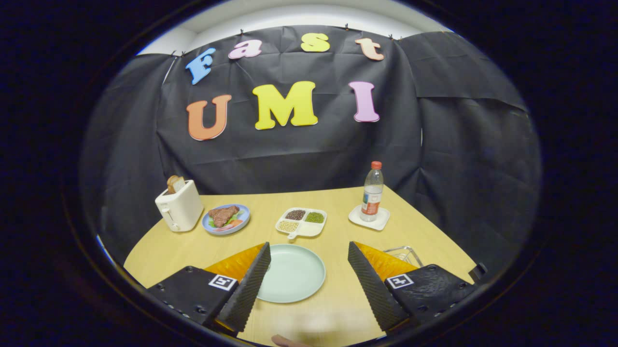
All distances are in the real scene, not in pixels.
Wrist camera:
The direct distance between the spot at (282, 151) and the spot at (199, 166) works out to 55.5cm.
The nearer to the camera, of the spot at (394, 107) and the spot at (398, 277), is the spot at (398, 277).
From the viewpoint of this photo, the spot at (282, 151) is 85.2cm away.
